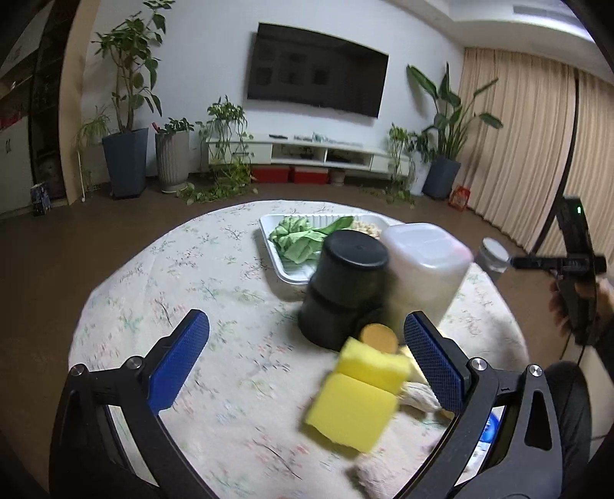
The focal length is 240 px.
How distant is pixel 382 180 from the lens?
8.343 feet

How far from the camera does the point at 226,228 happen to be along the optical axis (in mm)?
431

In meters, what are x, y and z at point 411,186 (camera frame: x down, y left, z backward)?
(-0.663, -1.196, -2.415)

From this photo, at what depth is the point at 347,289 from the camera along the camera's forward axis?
211 millimetres

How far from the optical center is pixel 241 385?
0.632 feet

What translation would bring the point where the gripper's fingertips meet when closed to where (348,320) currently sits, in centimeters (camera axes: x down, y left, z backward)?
(3.9, -4.2, -9.2)

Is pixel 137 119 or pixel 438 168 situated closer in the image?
pixel 137 119

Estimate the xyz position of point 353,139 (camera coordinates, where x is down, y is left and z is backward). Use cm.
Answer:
(-108.4, -49.3, -223.4)

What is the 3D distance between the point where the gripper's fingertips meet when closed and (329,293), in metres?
0.094

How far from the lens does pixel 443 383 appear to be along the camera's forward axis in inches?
2.48

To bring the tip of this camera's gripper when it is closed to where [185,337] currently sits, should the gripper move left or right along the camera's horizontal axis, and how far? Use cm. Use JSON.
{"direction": "left", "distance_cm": 4.7}

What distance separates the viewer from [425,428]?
16.2 centimetres

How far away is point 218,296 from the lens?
0.286 metres

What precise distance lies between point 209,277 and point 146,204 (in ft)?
5.121

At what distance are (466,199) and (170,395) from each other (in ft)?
10.038

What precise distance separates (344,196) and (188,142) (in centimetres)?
139.3

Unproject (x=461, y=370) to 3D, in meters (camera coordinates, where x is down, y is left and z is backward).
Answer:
(0.041, -0.052, -0.058)

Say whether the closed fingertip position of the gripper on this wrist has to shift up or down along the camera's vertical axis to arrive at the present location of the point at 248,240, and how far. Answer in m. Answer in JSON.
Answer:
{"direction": "up", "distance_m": 0.044}

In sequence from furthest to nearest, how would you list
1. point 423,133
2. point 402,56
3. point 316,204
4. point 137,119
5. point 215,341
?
point 423,133, point 402,56, point 137,119, point 316,204, point 215,341

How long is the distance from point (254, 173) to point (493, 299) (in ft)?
6.295

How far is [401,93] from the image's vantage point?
2.054 meters

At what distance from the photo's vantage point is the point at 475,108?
2.062 metres

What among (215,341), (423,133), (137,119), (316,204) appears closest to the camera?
(215,341)

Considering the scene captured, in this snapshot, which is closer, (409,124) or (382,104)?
(382,104)

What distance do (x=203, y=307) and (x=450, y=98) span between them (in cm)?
311.4

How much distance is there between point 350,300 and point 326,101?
86.40 inches
